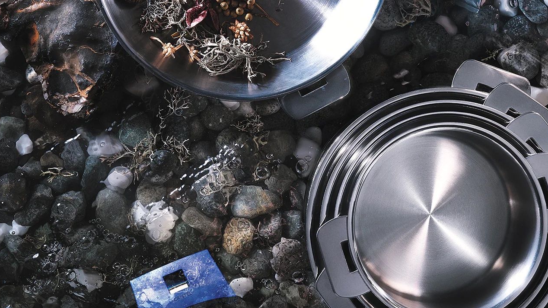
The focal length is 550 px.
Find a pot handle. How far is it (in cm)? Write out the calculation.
Position in the image: (486, 77)
Edge pixels: (454, 73), (529, 82)
Size in the image = √((529 - 454)² + (82 - 73)²) = 76 px
Physical size ≈ 6.5 cm
Depth = focal length × physical size / size in the image = 550 × 6.5 / 76 = 47.0 cm
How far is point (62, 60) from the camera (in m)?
0.426
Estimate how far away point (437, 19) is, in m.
0.495
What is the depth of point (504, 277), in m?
0.472
